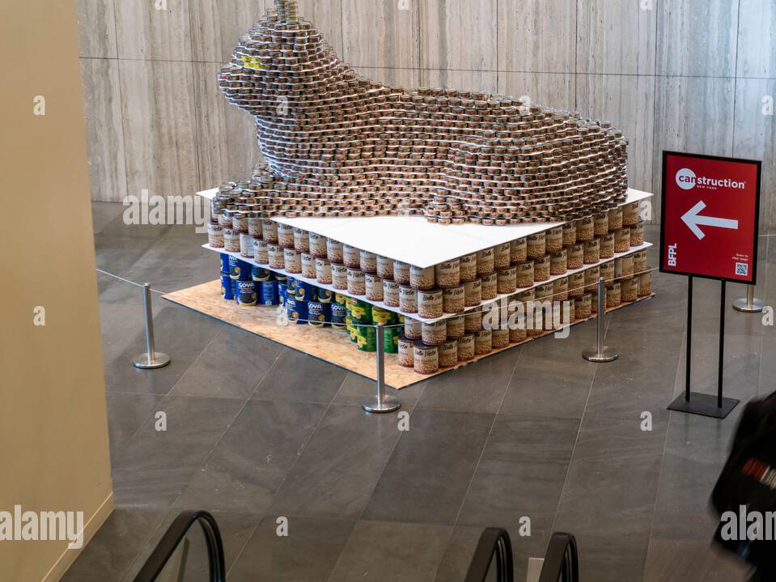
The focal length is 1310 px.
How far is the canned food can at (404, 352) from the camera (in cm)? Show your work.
Edges: (405, 336), (404, 367)
Physical span ≈ 23.4 cm
Span in pixels = √((405 − 404)² + (367 − 336)²) = 31 px
Depth = focal length × physical span / span in pixels = 1310 × 23.4 / 31 = 988.8 cm
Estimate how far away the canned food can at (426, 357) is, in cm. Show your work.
Edges: (425, 344), (425, 374)
Physical span ≈ 23.0 cm
Span in pixels = 374 − 344 = 30 px
Depth = focal length × physical span / span in pixels = 1310 × 23.0 / 30 = 1004.3 cm
